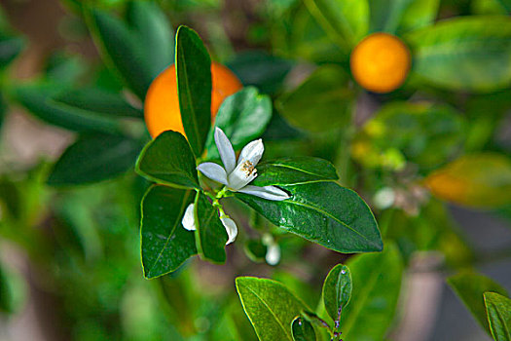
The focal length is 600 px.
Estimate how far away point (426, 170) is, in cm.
31.9
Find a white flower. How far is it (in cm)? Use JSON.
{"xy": [239, 169], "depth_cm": 20.5}
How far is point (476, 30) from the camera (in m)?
0.29
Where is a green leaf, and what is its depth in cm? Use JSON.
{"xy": [322, 215], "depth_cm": 19.9}
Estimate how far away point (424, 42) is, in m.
0.30
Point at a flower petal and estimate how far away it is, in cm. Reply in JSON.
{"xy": [266, 192], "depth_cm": 20.3}
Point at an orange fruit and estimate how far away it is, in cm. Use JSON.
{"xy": [169, 99], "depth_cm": 23.5}
